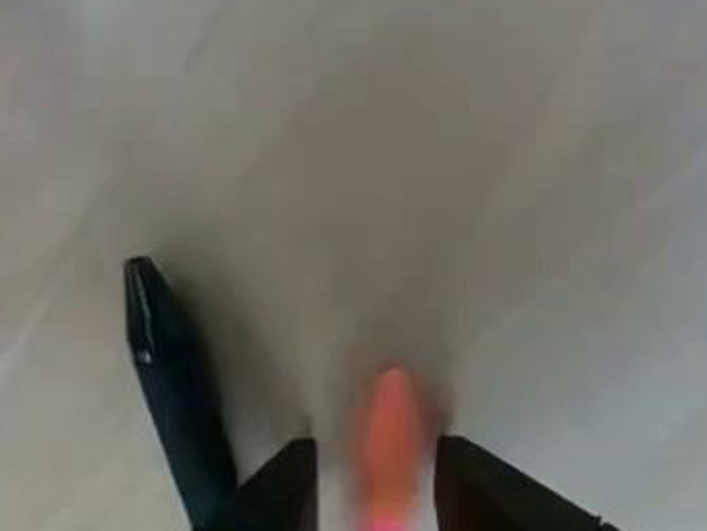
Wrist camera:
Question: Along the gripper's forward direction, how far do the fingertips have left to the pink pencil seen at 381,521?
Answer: 0.8 cm

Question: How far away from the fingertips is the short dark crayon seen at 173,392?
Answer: 3.5 cm

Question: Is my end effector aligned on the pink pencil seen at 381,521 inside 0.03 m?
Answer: yes

